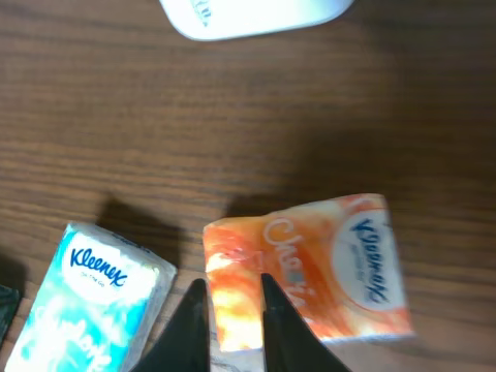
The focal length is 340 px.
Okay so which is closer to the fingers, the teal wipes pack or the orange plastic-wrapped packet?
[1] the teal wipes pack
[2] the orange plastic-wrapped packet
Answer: [2] the orange plastic-wrapped packet
